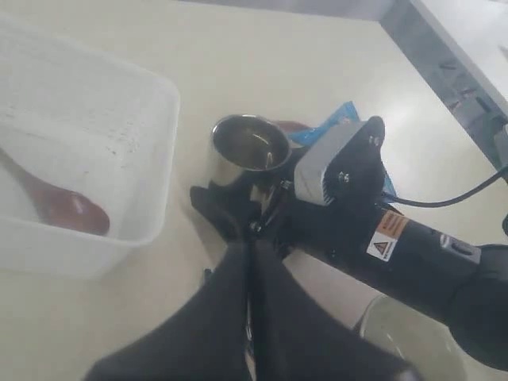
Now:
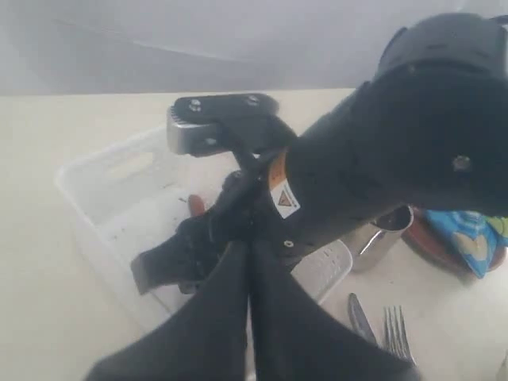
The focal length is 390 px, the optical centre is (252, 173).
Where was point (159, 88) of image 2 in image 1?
out of view
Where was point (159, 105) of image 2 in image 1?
out of view
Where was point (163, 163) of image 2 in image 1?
out of view
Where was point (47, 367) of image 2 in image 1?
out of view
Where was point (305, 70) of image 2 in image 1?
out of view
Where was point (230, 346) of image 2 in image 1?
on the gripper
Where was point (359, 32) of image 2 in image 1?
out of view
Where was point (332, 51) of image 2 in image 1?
out of view
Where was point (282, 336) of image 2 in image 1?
on the gripper
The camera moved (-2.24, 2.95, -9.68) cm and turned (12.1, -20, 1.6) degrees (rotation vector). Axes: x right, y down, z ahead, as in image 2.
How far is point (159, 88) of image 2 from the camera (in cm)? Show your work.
Match in image 1: out of view, so can't triangulate
Estimated depth ~ 91.7 cm
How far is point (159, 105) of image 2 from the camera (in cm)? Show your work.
Match in image 1: out of view, so can't triangulate
Estimated depth ~ 59.4 cm
